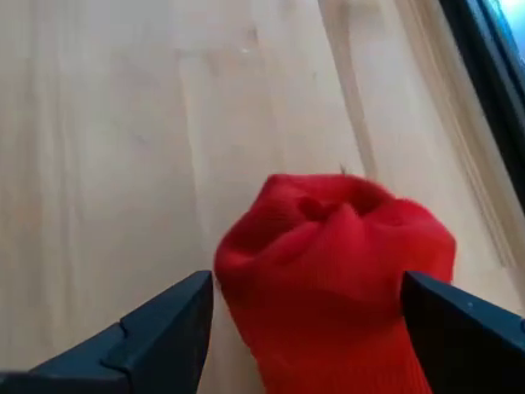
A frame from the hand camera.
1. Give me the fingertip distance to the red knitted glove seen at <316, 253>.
0.7 in
